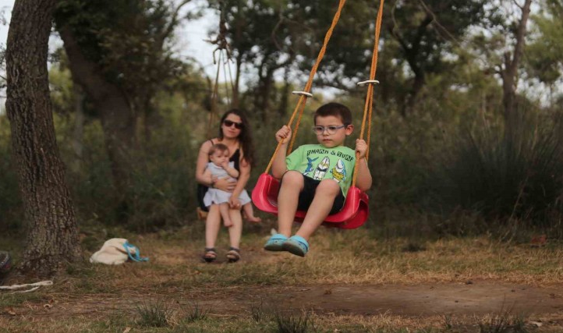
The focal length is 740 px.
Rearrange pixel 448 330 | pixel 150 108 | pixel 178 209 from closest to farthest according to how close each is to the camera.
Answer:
pixel 448 330 < pixel 178 209 < pixel 150 108

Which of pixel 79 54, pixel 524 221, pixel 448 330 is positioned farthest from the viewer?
pixel 79 54

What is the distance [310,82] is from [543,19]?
24.2ft

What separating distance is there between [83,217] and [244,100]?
13267 mm

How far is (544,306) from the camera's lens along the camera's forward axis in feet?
15.6

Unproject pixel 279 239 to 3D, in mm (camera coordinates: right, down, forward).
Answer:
(-12, 461, 4713)

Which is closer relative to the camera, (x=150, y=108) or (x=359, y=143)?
(x=359, y=143)

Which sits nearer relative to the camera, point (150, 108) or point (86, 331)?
point (86, 331)

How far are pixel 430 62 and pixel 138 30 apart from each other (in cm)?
1132

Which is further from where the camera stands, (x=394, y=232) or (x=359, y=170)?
(x=394, y=232)

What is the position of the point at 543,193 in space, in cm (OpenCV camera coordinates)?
(278, 29, 786)

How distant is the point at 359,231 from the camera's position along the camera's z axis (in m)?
8.88

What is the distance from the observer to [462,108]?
15104 millimetres

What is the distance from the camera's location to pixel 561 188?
7.79 meters

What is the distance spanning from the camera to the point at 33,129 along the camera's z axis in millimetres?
5998

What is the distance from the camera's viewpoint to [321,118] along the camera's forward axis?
545 cm

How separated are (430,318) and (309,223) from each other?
3.39ft

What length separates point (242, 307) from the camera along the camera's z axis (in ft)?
16.0

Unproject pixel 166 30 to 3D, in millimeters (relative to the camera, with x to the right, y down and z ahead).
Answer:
(-2579, -3060, 16595)

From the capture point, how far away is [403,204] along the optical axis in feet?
32.0

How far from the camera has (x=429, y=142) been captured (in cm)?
1009

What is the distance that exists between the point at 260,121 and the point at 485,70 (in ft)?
28.1

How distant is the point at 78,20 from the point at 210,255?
5.64 meters
